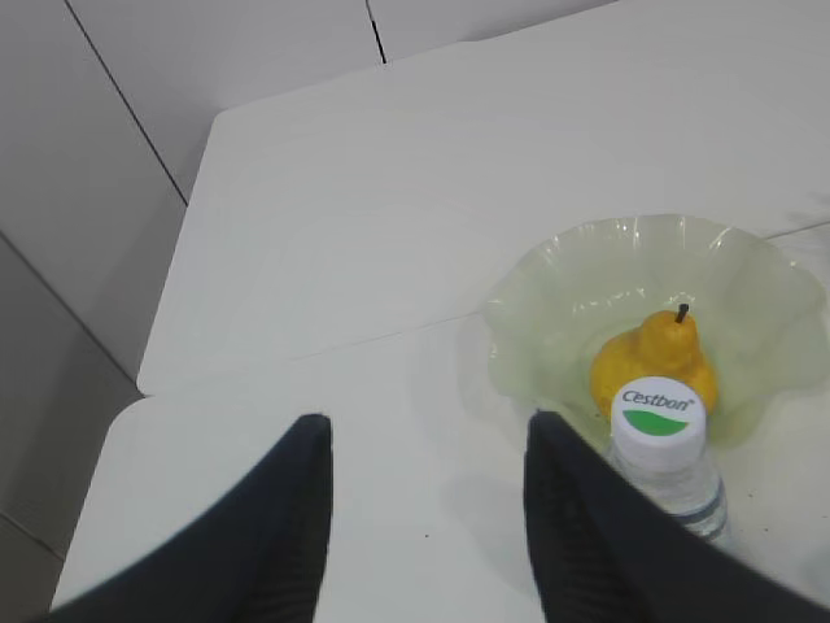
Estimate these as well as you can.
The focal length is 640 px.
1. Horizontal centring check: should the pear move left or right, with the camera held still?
Left
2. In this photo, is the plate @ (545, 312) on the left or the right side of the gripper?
Right
